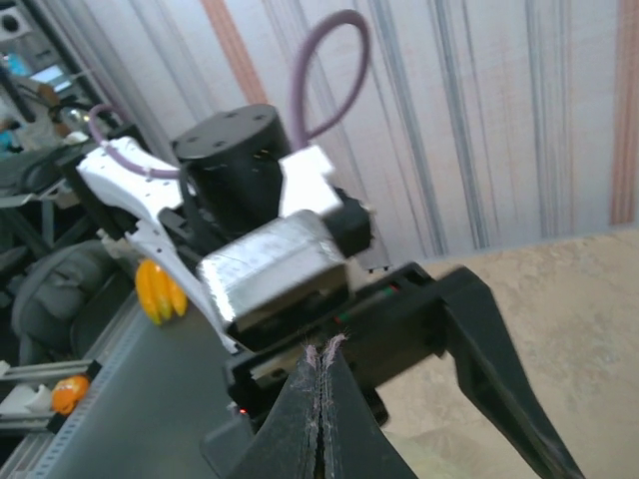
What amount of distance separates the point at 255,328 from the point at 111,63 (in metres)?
0.701

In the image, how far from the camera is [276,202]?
205mm

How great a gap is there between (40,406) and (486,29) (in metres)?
0.993

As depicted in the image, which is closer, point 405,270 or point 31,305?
point 405,270

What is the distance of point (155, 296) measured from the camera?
0.836 meters

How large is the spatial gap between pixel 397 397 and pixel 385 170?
1.214ft

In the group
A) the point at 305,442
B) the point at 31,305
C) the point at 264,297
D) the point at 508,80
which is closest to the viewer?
the point at 305,442

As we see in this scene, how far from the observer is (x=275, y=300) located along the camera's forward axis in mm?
112

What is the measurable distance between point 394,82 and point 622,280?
0.422 meters

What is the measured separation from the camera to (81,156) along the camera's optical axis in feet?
1.316

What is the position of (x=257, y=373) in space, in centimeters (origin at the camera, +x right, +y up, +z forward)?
(-2.5, -5.7, 16.3)

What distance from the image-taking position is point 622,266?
1.781 ft

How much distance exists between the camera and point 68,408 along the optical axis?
0.726m

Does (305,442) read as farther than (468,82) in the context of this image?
No

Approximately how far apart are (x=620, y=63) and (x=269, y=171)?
585mm

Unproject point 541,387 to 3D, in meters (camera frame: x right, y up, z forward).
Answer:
(0.262, -0.176, 0.455)

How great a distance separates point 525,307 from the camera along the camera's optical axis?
21.59 inches

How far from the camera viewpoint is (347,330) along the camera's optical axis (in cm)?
16.3

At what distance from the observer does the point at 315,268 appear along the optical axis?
11.2cm

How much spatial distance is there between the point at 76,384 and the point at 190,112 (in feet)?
1.840

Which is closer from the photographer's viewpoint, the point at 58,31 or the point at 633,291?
the point at 633,291

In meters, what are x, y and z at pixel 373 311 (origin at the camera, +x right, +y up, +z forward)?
(0.024, -0.032, 0.168)

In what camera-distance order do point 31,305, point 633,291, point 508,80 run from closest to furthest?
point 633,291 → point 508,80 → point 31,305
